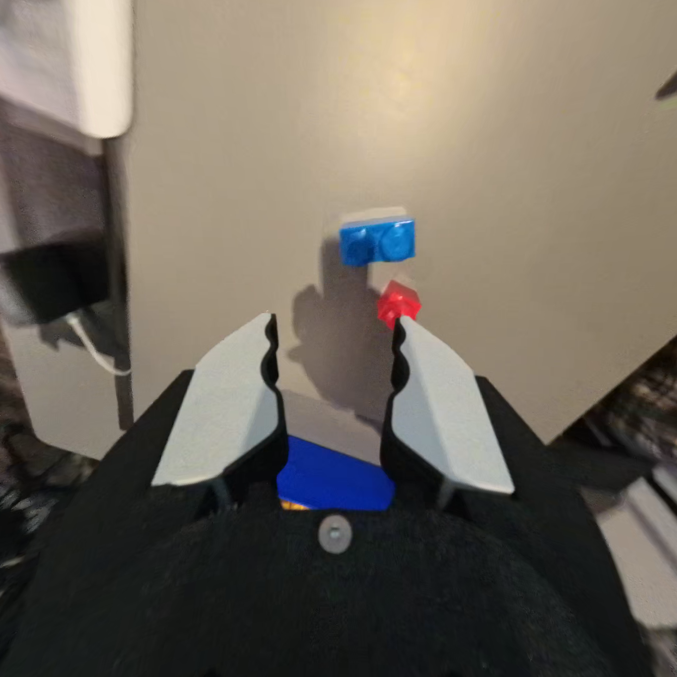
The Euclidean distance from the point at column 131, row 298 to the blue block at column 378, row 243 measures 307 mm.
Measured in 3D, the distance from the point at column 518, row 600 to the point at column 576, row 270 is 326 mm.
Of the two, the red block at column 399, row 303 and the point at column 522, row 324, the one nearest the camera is the red block at column 399, row 303.
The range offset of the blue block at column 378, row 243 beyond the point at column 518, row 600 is 195 mm.
